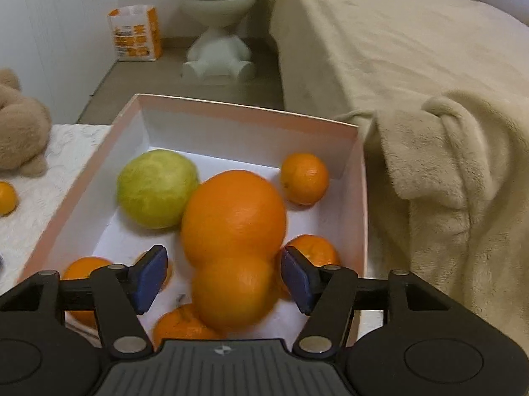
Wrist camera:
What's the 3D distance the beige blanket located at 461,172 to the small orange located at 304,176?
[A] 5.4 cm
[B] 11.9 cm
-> B
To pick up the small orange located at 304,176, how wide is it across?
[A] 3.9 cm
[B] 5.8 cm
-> A
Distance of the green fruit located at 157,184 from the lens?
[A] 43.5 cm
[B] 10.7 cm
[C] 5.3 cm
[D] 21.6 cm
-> D
